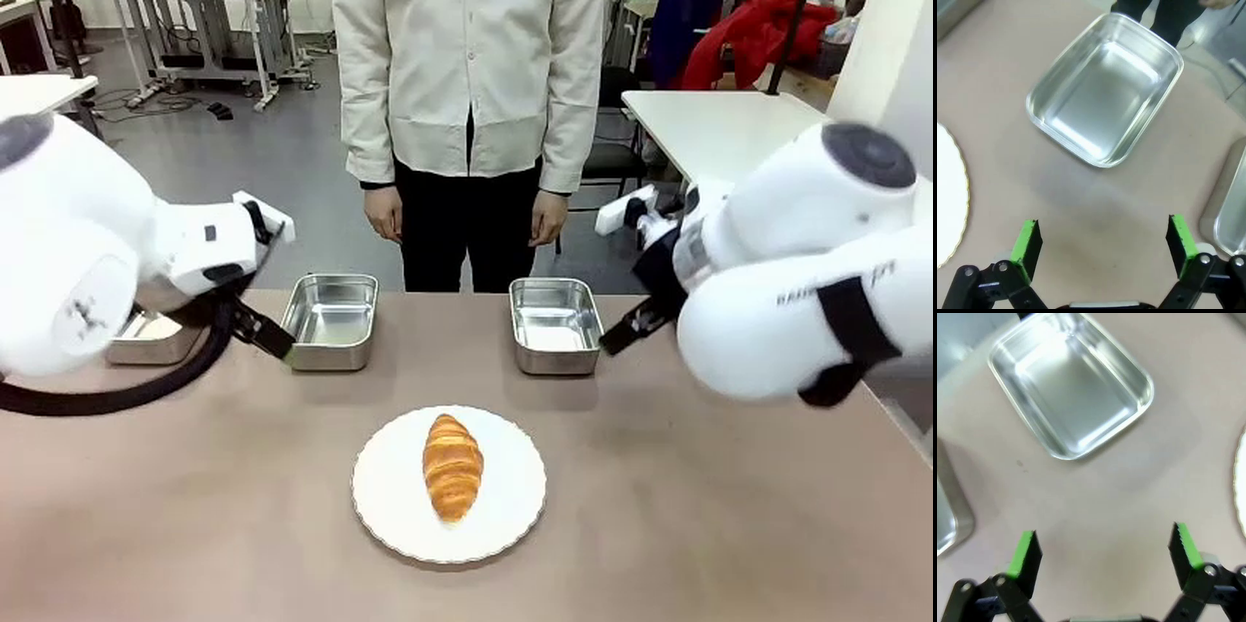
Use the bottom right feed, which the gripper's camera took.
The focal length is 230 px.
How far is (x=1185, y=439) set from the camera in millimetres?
264

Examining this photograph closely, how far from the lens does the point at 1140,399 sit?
10.34 inches

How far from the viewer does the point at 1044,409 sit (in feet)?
0.945

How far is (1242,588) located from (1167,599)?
20.9 centimetres

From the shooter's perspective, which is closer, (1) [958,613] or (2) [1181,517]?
(1) [958,613]

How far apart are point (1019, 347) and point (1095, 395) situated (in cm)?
12.0

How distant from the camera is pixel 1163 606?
0.814 feet

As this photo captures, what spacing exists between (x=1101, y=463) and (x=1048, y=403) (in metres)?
0.104

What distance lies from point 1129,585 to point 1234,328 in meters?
0.397

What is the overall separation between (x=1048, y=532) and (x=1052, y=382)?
19.2 cm

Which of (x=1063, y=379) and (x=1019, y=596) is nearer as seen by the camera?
(x=1019, y=596)

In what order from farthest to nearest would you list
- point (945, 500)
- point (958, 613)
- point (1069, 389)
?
point (1069, 389) > point (945, 500) > point (958, 613)

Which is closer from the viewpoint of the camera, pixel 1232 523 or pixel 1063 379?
pixel 1232 523

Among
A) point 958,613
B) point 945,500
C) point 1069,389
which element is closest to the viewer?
point 958,613

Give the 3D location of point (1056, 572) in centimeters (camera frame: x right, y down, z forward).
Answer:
(-4.4, 13.2, 27.0)

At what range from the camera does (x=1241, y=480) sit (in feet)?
0.779

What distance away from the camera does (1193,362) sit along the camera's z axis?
0.270 meters

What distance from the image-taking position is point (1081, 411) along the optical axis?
0.922ft

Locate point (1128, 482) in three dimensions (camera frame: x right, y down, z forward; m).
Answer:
(0.043, 0.018, 0.269)

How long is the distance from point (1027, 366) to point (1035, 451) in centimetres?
11.8

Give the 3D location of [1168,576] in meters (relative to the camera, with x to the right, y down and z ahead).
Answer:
(0.095, 0.132, 0.252)

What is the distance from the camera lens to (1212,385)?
0.868ft

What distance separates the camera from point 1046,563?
10.74 inches
